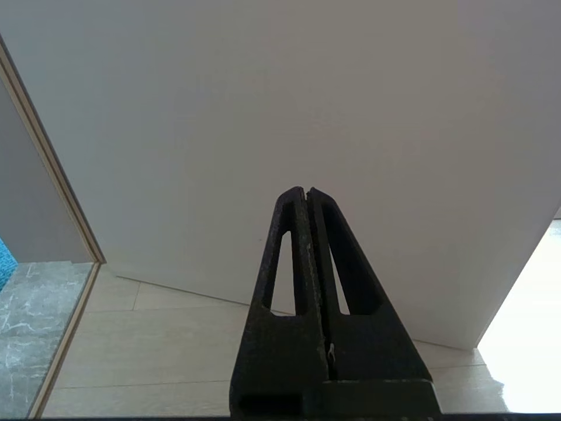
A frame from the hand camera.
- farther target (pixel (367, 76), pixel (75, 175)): pixel (75, 175)
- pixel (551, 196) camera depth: 23 inches
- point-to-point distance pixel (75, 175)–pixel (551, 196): 36 inches
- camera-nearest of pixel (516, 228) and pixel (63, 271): pixel (516, 228)
